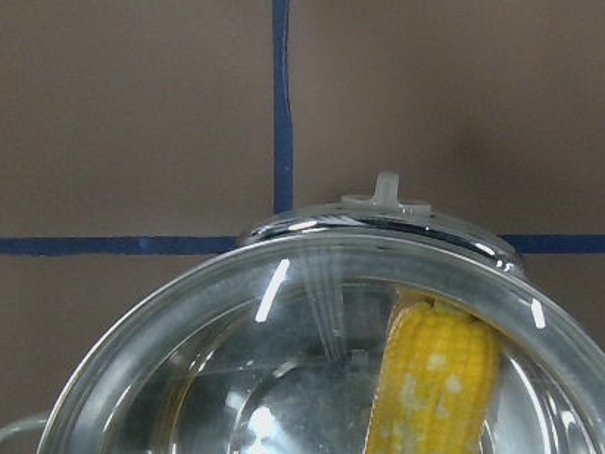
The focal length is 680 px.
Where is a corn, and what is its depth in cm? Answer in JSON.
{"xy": [439, 357], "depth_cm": 28.6}
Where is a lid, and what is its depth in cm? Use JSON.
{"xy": [220, 406], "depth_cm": 34.7}
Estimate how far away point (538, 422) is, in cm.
33.8
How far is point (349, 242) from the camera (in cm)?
24.6
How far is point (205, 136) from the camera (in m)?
0.38
